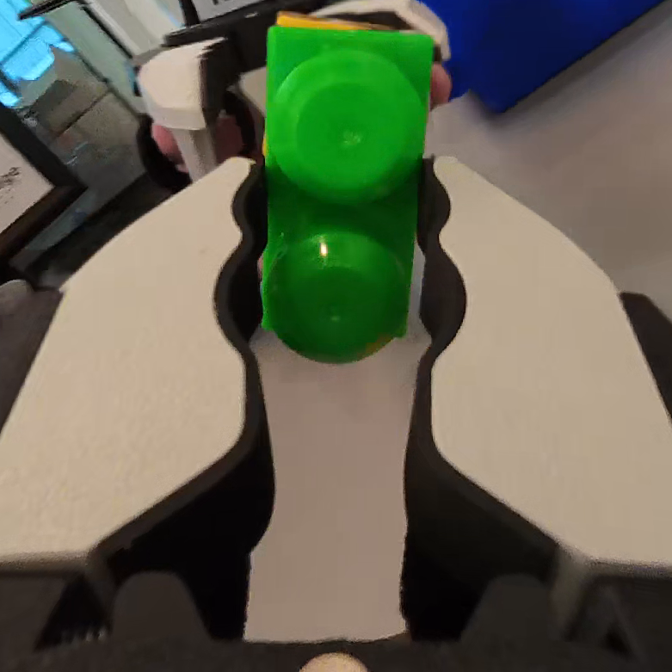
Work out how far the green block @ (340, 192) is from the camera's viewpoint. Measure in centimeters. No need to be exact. That's 12 centimeters.
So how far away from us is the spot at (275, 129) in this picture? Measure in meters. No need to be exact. The spot at (275, 129) sits about 0.11 meters away.
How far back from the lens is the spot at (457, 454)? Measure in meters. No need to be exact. I'd say 0.07 meters.
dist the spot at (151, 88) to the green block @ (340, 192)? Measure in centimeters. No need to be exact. Best guess: 11 centimeters.
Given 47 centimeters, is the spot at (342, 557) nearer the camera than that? yep
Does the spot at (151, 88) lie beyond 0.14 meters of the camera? yep
